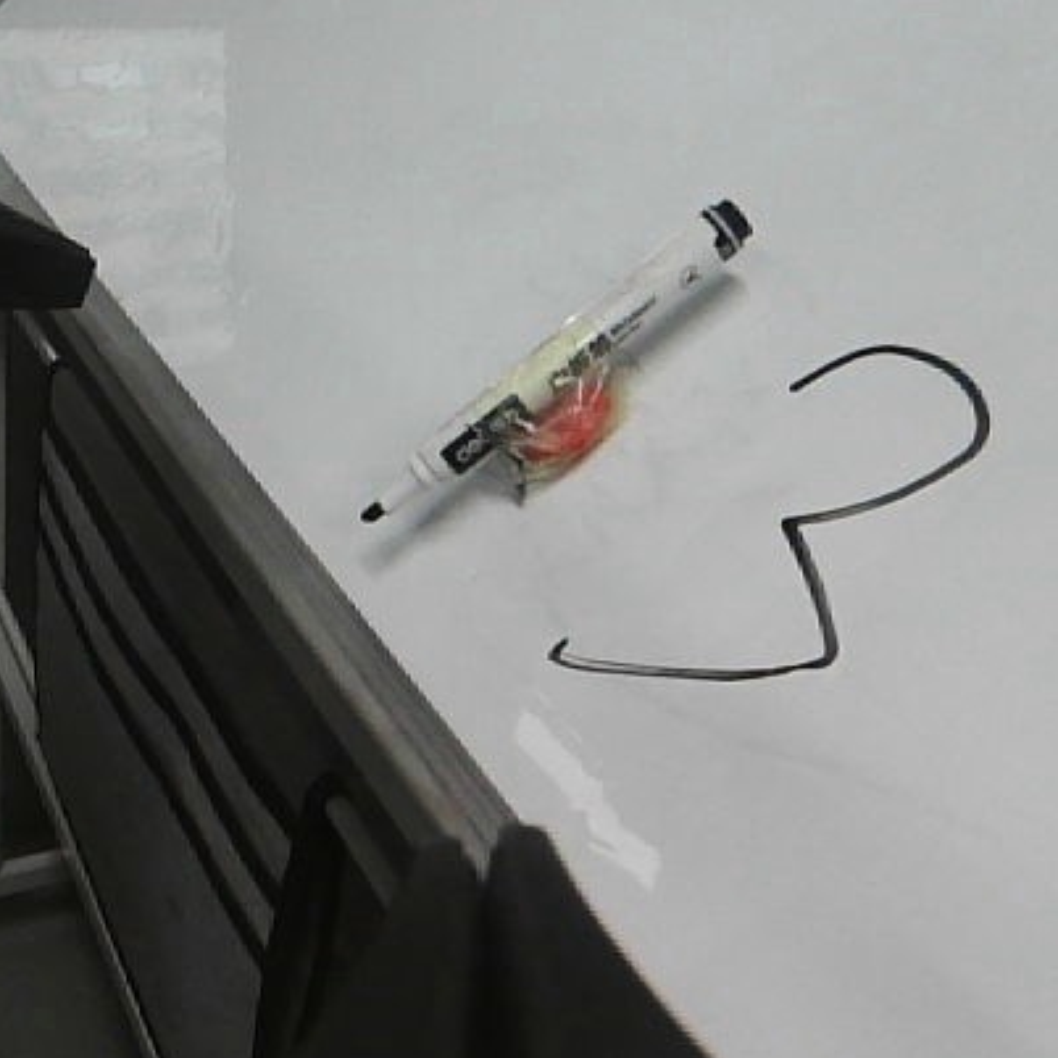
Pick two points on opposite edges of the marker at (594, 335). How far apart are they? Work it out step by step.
Physical size ≈ 14.1 cm
Endpoints: (364, 520), (744, 215)
Size in the image = √((744 − 364)² + (520 − 215)²) = 487 px
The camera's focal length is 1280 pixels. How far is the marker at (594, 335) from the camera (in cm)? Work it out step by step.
Distance from the camera = focal length × physical size / size in the image = 1280 × 14.1 / 487 = 37.1 cm
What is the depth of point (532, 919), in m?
0.094
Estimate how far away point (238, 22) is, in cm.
62.5
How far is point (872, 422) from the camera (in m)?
0.333
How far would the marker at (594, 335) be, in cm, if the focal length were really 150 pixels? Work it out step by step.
Distance from the camera = focal length × physical size / size in the image = 150 × 14.1 / 487 = 4.3 cm
